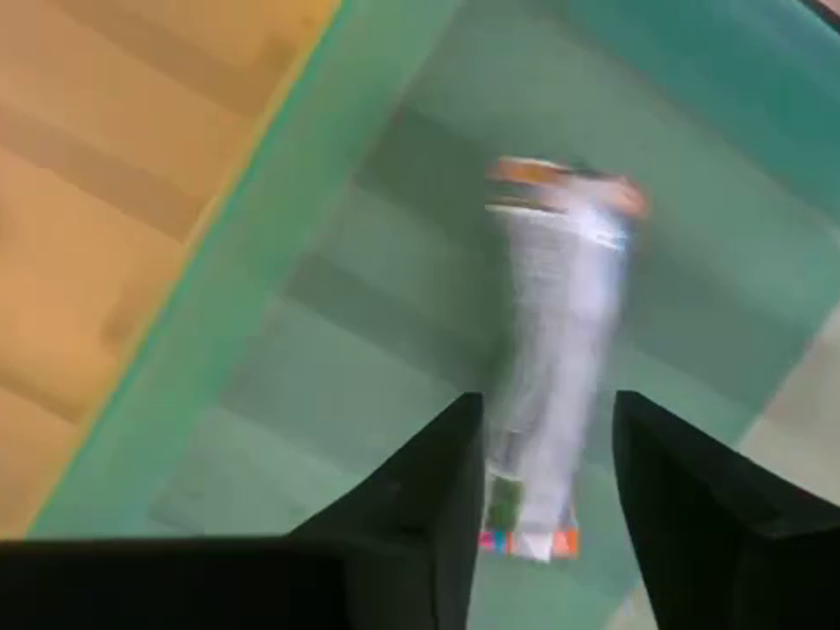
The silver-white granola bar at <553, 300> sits 15 cm from the camera.
